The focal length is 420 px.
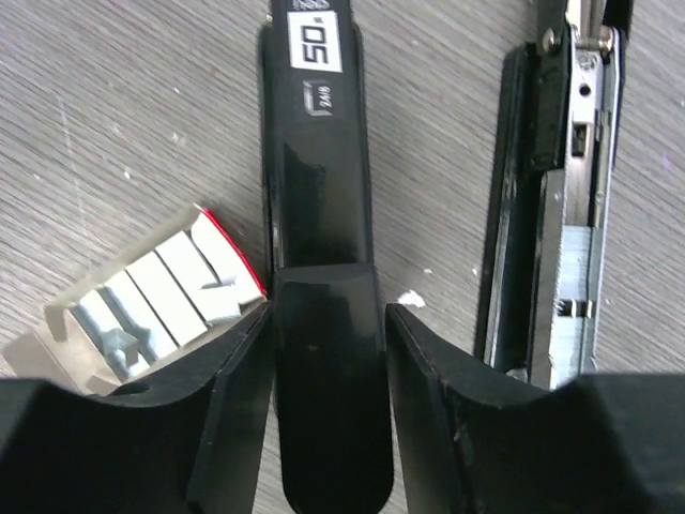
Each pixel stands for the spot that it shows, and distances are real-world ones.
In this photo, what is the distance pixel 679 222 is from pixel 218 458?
0.19 metres

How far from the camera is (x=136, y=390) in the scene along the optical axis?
0.07m

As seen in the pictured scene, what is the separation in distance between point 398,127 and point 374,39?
33 millimetres

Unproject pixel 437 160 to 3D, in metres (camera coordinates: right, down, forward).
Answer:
(0.038, -0.038, 0.159)

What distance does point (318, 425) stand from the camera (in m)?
0.10

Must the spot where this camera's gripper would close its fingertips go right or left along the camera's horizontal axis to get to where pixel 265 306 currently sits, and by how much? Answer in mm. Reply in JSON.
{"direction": "left", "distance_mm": 22}

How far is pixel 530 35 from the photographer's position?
0.15 m

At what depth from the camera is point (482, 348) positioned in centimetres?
16.5

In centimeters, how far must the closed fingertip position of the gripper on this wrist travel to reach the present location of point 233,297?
3.6

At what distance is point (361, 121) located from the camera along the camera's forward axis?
0.11m

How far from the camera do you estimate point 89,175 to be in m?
0.15

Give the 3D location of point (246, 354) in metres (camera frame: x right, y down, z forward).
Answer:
(-0.022, 0.023, 0.102)

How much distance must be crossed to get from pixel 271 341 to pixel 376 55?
0.11 meters

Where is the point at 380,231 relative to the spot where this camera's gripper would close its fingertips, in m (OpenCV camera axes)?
(0.019, -0.029, 0.011)

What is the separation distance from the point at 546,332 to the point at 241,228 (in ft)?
0.37

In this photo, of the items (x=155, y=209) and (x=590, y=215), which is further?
(x=155, y=209)

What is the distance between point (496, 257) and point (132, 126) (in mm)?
143

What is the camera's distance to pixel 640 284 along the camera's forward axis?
16.7 centimetres

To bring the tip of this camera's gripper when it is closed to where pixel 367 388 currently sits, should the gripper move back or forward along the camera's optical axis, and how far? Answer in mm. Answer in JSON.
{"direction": "back", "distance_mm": 49}

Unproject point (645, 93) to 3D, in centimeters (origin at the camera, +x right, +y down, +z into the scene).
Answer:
(11.8, -6.4, 15.9)

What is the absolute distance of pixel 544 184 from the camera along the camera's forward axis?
140mm

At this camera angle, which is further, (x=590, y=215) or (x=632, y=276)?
(x=632, y=276)

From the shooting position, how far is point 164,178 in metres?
0.15

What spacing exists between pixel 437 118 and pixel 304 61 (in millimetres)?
64

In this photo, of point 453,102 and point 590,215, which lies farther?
point 453,102
